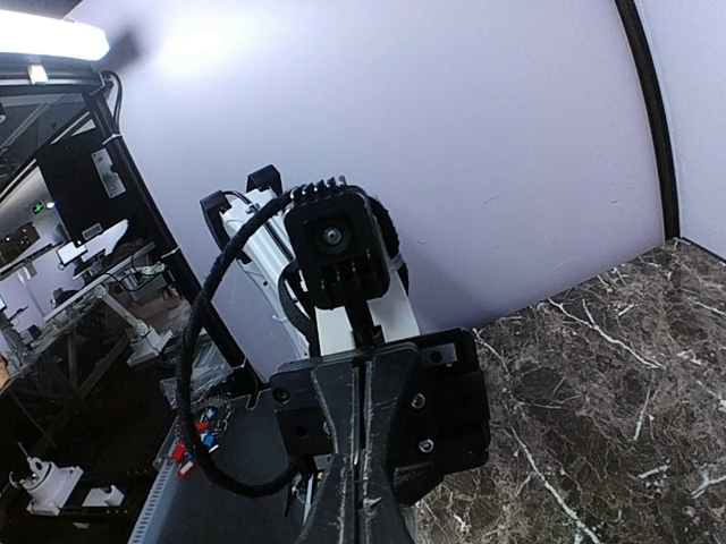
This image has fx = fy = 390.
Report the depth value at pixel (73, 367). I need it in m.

~2.789 m

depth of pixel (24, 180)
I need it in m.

~3.569 m

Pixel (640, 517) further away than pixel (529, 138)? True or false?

False

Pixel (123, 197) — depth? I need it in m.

~0.768 m

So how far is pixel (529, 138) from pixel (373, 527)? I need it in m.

~0.717 m

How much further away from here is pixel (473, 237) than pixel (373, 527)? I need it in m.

~0.644 m

